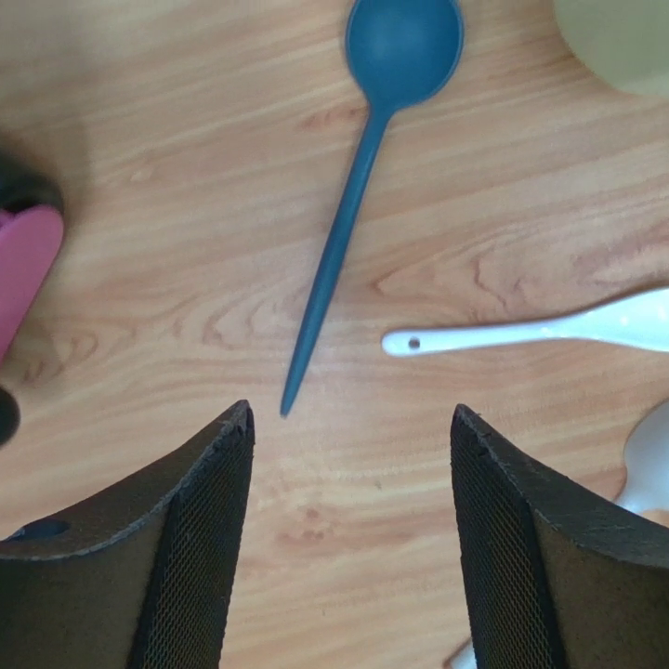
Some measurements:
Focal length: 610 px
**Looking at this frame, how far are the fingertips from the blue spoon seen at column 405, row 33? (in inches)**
About 5.4 inches.

